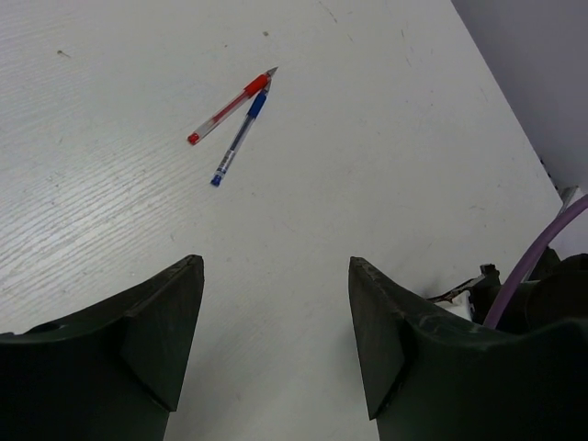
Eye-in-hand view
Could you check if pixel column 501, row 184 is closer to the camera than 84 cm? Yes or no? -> Yes.
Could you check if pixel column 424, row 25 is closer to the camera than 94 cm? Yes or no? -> Yes.
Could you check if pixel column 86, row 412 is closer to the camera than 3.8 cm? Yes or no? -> No.
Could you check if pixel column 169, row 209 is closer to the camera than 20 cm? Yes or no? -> No.
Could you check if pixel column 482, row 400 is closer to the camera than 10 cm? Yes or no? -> Yes.
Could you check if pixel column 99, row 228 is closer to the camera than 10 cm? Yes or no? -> No.
